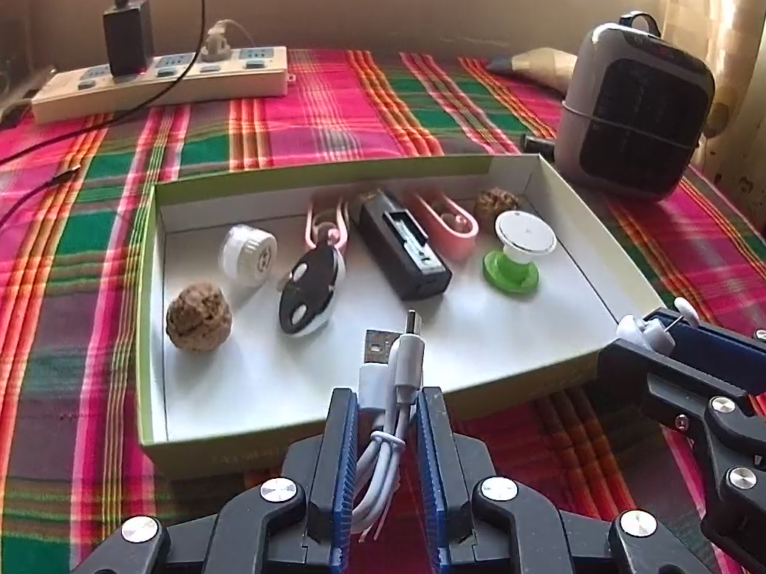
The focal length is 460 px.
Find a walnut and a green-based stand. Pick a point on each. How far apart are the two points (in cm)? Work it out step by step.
Walnut: pixel (198, 316), depth ≈ 17.2 cm
Green-based stand: pixel (513, 252), depth ≈ 22.7 cm
Offset in the image plane ≈ 14.4 cm
Depth offset = 22.7 - 17.2 = 5.5 cm
Total distance = sqrt(offset in the image plane^2 + depth offset^2) = sqrt(14.4^2 + 5.5^2) = 15.4 cm
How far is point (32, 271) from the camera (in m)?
0.206
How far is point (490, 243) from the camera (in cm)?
26.6
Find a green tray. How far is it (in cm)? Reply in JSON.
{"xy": [148, 300], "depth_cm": 17.5}
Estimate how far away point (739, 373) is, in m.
0.117
